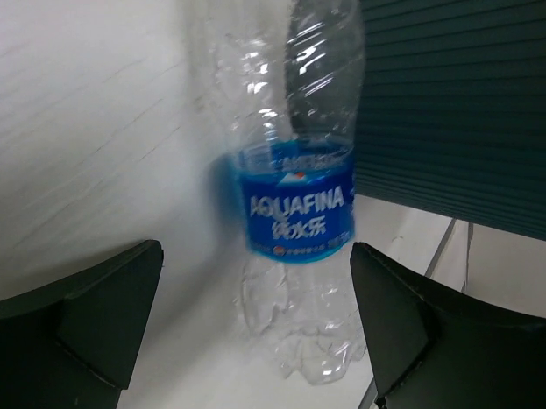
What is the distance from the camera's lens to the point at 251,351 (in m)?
0.218

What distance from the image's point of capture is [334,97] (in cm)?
15.4

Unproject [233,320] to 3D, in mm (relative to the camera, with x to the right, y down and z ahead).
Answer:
(-23, 67, 199)

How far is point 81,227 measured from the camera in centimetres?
12.4

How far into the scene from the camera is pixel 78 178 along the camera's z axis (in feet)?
0.395

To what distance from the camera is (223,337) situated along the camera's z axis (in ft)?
0.641

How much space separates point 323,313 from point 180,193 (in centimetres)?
18.1

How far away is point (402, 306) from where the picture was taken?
0.302 ft

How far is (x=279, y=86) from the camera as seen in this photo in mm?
161

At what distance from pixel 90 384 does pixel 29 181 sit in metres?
0.066

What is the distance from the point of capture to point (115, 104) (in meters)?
0.126

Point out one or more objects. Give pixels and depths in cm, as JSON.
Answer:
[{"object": "blue-labelled bottle", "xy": [299, 211], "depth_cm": 13.8}]

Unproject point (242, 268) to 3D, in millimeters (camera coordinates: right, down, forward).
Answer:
(-18, 36, 196)

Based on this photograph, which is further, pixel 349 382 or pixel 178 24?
pixel 349 382

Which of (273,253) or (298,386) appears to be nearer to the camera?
(273,253)

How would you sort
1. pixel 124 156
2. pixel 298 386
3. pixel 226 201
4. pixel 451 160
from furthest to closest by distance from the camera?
pixel 298 386, pixel 226 201, pixel 451 160, pixel 124 156

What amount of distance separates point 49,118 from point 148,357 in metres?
0.111
